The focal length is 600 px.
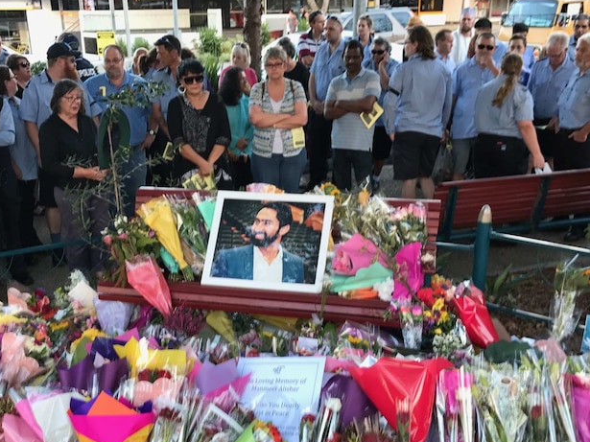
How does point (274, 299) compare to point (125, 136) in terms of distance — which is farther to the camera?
point (125, 136)

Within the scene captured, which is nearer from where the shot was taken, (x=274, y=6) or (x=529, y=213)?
(x=529, y=213)

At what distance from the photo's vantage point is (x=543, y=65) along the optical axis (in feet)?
20.7

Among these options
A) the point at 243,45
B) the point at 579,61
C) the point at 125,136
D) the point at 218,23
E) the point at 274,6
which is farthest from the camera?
the point at 274,6

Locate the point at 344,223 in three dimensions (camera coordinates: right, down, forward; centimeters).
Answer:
(24, 1, 294)

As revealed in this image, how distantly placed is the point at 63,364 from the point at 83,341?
0.12 metres

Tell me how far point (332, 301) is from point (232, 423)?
905 millimetres

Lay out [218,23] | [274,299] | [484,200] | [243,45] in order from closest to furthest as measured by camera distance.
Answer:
[274,299], [484,200], [243,45], [218,23]

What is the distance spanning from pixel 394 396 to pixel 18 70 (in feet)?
17.0

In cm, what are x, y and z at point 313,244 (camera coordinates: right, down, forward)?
(9, 11, 288)

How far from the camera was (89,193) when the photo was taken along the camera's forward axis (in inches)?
149

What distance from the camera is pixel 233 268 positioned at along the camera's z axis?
2.90 m

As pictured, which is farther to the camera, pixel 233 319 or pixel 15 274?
pixel 15 274

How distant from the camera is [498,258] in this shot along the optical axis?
4.94 metres

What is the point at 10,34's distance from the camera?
26.7 metres

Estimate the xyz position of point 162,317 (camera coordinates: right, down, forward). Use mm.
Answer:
(-659, 482, 2943)

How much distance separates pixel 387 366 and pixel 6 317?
182cm

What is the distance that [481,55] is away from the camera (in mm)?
5898

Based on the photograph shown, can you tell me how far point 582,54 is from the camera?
17.3 ft

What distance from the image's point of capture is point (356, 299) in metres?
2.77

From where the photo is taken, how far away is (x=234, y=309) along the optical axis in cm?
283

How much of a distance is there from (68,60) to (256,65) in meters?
3.36

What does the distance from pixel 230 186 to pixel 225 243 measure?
215 centimetres
